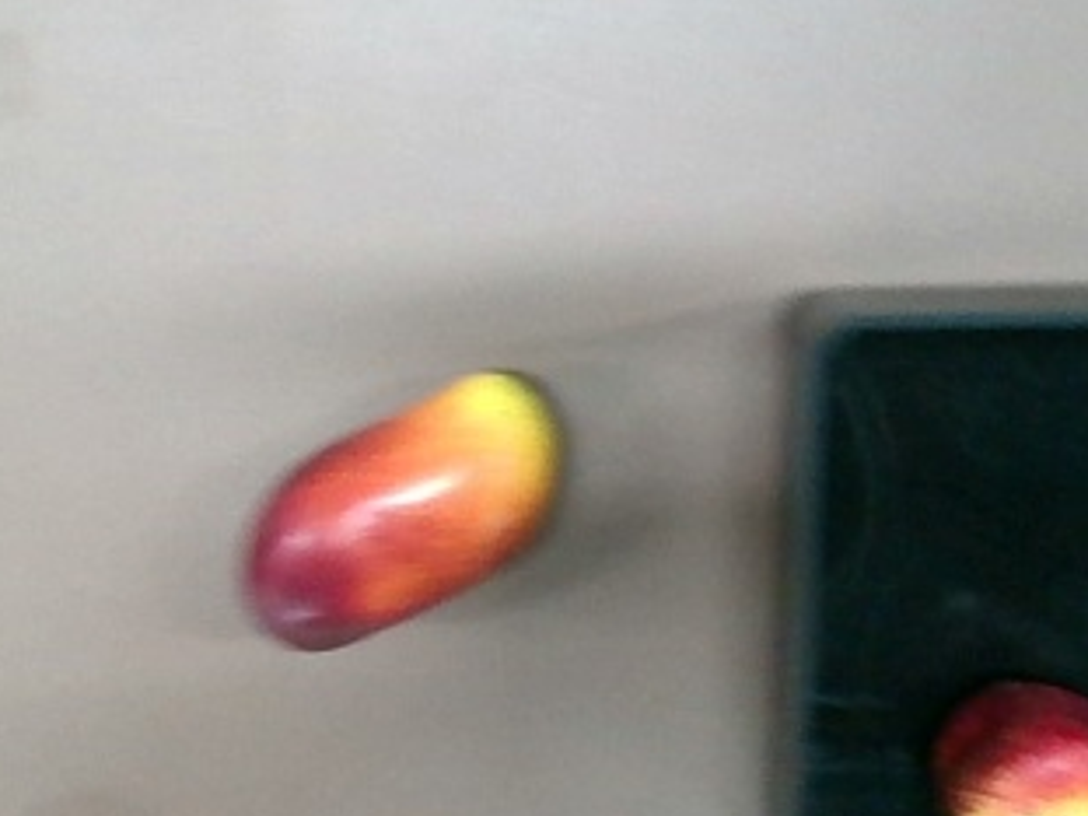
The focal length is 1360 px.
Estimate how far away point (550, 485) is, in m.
0.464
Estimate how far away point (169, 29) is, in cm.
45.8
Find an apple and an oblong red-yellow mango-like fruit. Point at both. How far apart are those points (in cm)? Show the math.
Apple: at (1058, 800), depth ≈ 43.4 cm
Oblong red-yellow mango-like fruit: at (411, 506), depth ≈ 43.9 cm
Difference in the image plane ≈ 22.9 cm
Depth difference = 43.9 - 43.4 = 0.5 cm
Distance = √(difference in the image plane² + depth difference²) = √(22.9² + 0.5²) = 22.9 cm
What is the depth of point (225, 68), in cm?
46.0
